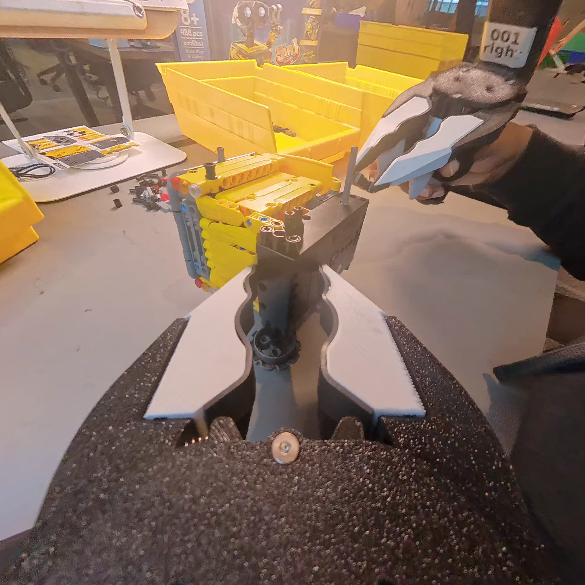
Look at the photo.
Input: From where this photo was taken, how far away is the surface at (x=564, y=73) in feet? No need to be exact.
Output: 7
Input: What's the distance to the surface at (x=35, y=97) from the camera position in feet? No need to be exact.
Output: 8
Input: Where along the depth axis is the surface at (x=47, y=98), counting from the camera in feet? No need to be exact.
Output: 8
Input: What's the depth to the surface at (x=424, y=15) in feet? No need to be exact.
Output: 8
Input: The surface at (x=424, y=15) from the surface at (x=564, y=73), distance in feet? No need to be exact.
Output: 5
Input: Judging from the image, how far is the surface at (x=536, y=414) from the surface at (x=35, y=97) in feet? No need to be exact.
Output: 13
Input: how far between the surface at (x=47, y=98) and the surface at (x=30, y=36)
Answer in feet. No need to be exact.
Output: 12
